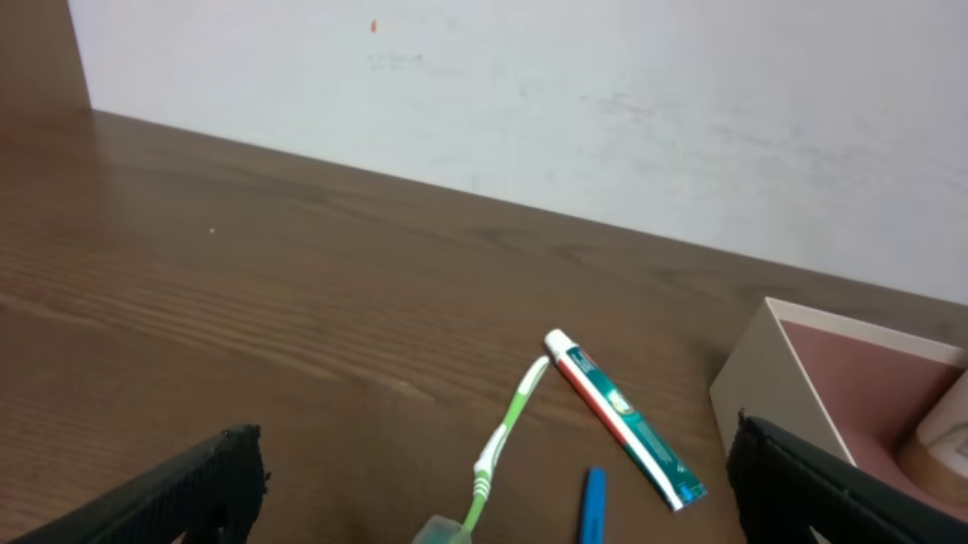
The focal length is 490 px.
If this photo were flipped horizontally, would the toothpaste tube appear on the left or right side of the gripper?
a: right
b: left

b

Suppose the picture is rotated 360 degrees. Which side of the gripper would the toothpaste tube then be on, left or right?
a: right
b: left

a

